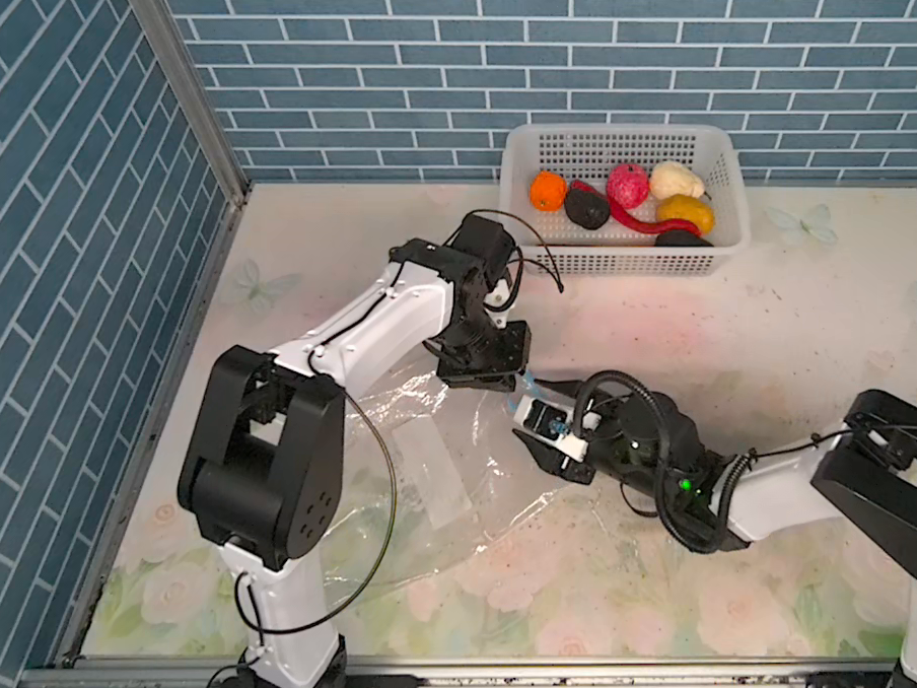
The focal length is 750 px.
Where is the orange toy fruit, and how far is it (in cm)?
(547, 191), 116.1 cm
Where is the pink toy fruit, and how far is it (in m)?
(628, 184), 1.156 m
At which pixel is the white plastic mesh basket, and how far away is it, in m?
(547, 242), 1.163 m
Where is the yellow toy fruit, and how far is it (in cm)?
(673, 207), 112.5 cm
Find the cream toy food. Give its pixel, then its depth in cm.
(668, 179), 116.3 cm
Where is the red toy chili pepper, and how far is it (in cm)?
(667, 225), 110.7 cm
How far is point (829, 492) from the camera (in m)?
0.513
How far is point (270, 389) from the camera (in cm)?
52.9
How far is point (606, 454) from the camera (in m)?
0.780
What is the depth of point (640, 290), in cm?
109.2
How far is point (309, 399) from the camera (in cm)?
49.1
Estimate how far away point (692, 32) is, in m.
1.049
